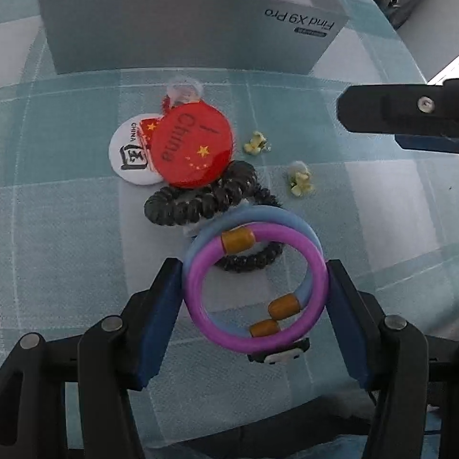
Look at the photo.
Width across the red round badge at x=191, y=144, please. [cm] I'd estimate 4.1 centimeters.
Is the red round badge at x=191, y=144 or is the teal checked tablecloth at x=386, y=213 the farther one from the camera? The teal checked tablecloth is further.
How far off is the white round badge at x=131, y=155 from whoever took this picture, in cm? Estimated at 14.3 centimeters.
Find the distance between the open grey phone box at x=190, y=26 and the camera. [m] 0.144 meters from the camera.
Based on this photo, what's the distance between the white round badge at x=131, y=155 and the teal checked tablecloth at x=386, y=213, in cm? Straight line: 16.5 centimeters.
